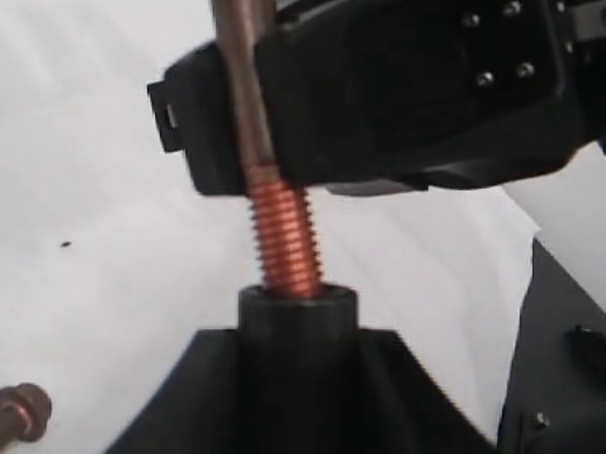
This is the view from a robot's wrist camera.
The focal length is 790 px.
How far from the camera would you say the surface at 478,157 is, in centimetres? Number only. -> 13.3
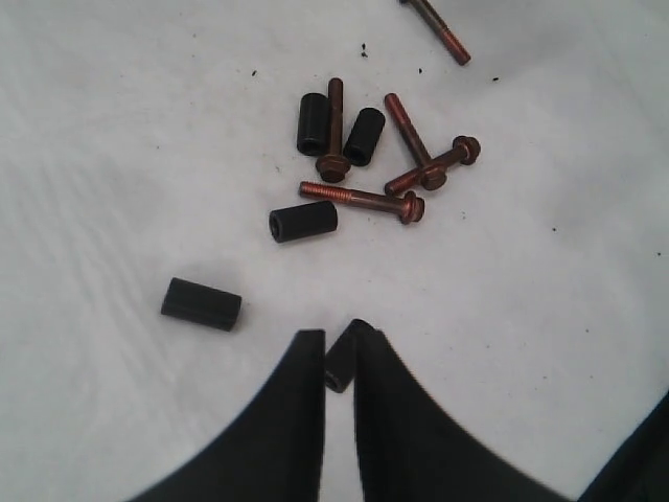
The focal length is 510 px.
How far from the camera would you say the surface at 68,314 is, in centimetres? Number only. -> 22.8
